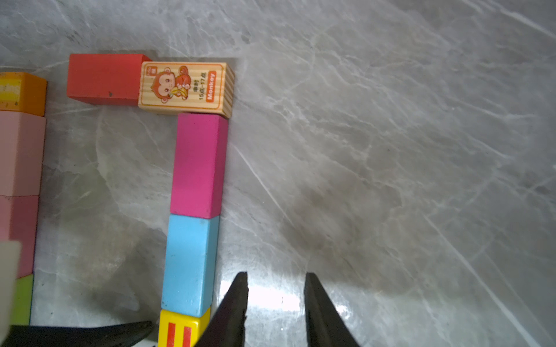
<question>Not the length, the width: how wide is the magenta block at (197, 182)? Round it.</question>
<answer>0.03m.</answer>
